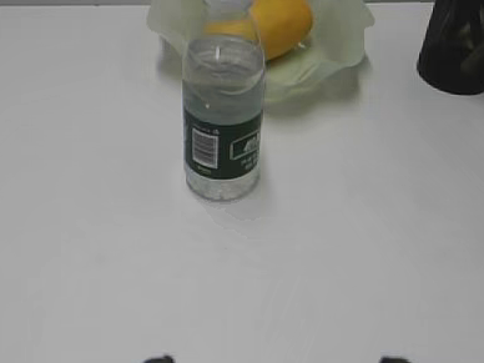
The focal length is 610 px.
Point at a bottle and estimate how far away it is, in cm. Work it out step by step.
Pixel: (223, 60)
Opposite edges: (183, 80), (263, 80)
Span in the image = 263 - 183 = 80 px
True span ≈ 5.2 cm
Distance = focal length · true span / span in the image = 610 · 5.2 / 80 = 39.6 cm
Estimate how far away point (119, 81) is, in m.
0.567
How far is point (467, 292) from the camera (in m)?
0.423
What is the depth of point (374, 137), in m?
0.536
